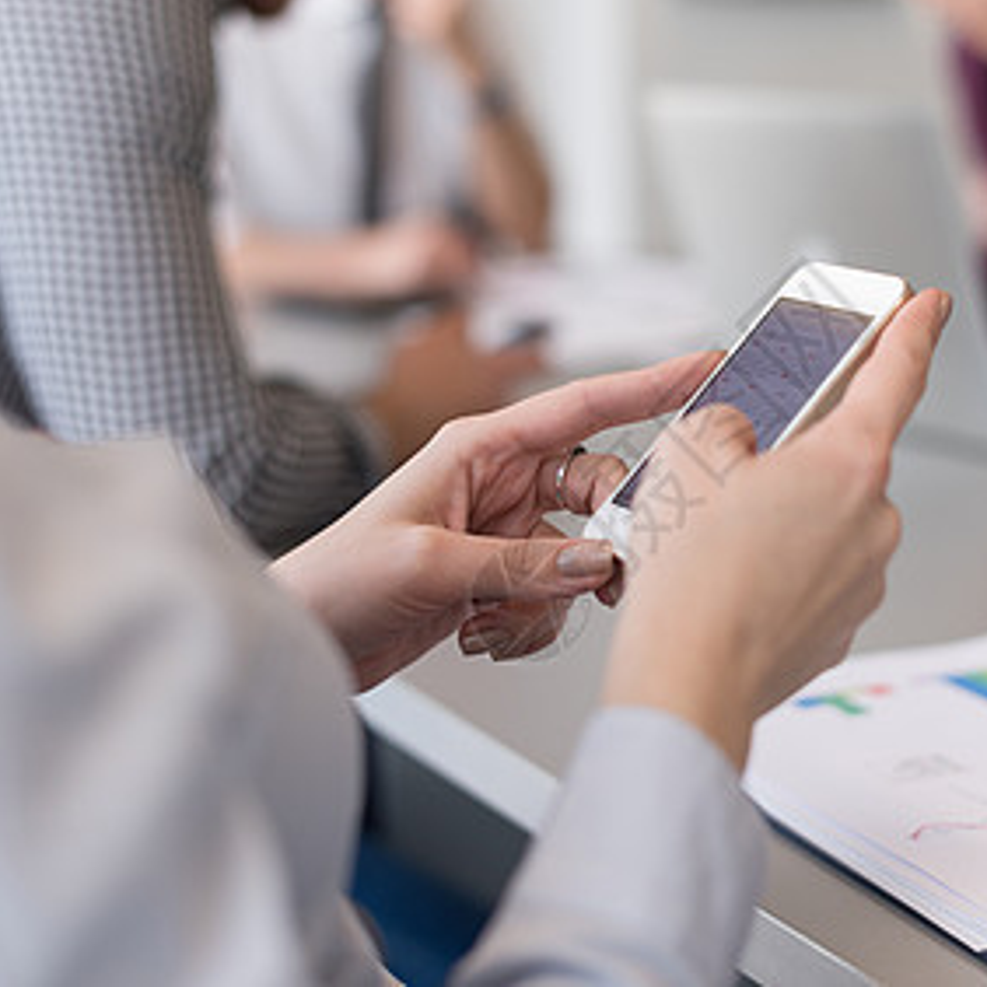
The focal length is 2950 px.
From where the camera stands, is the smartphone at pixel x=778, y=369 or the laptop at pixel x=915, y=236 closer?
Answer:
the smartphone
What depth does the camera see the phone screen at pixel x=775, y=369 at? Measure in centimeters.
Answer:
roughly 83.6 cm
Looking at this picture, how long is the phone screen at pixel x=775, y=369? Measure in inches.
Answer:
roughly 3.5 in
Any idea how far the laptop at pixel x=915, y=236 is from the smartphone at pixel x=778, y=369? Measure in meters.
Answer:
roughly 0.607 m
